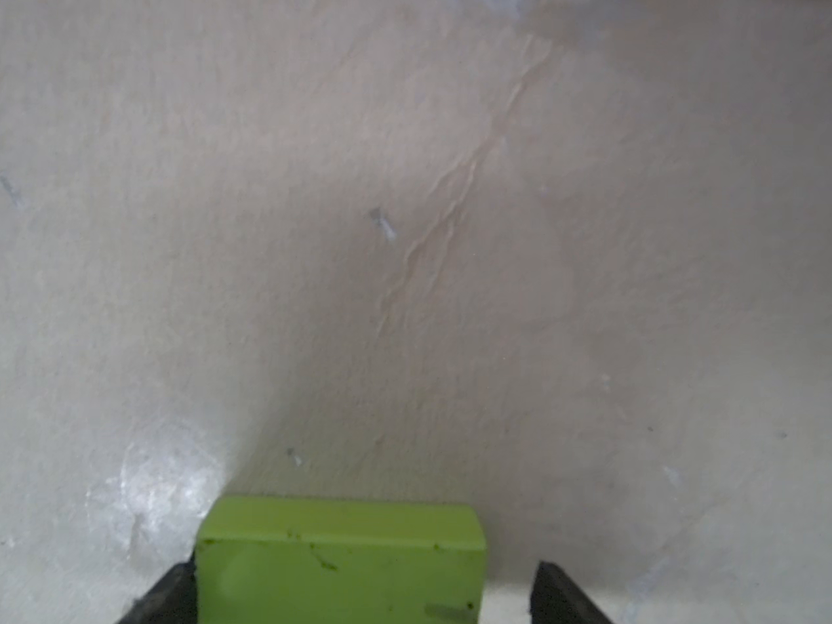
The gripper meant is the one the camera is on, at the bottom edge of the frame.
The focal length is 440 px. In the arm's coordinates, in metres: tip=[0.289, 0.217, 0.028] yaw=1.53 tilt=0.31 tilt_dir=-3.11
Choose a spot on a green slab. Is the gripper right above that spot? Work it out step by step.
Green slab: at (331, 583)
Going straight down, the gripper lands at: (361, 597)
Error right in the image ≈ -0.006 m
Error up in the image ≈ 0.005 m
Image right, in the arm's axes = (cos(yaw), sin(yaw)) = (cos(1.53), sin(1.53)) = (0.041, 0.999)
Image up, in the arm's axes = (-sin(yaw), cos(yaw)) = (-0.999, 0.041)
Move = error right * image right + error up * image up = -0.006 * (0.041, 0.999) + 0.005 * (-0.999, 0.041) = (-0.005, -0.006) m
Goal = tip + move = (0.289, 0.217) + (-0.005, -0.006) = (0.284, 0.211) m
Distance to move = sqrt((-0.005)^2 + (-0.006)^2) = 0.008 m
Lined up (within 0.02 m)? 0.008 < 0.02, so yes
